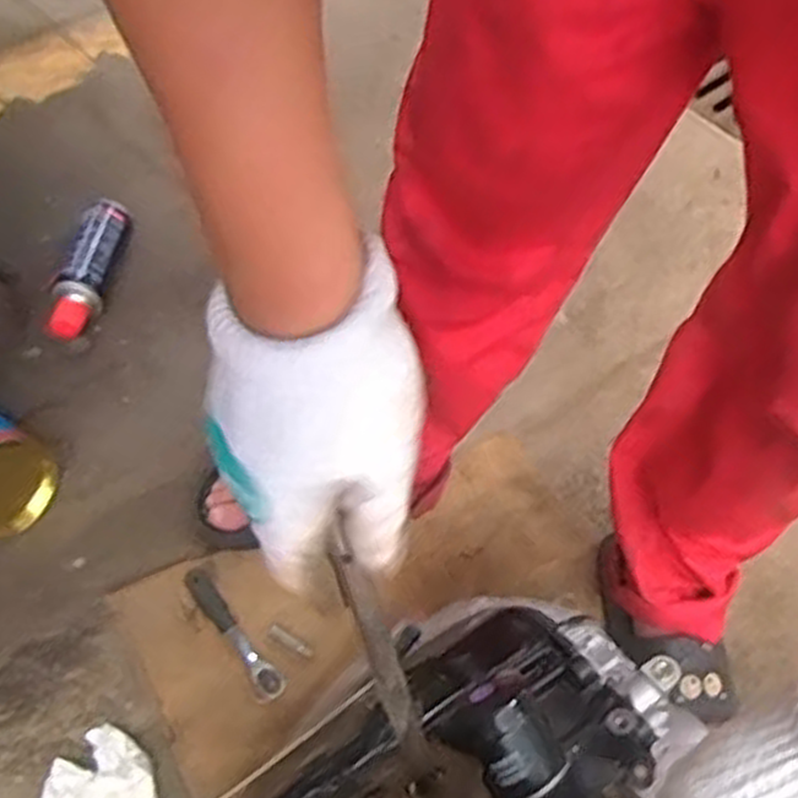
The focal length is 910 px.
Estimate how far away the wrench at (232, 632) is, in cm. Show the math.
Edges: (190, 570), (278, 697)
True size parallel to the image plane ≈ 15.3 cm
Apparent size = sqrt((278 - 190)^2 + (697 - 570)^2) = 155 px
Distance from the camera = focal length * true size / apparent size = 910 * 15.3 / 155 = 89.8 cm
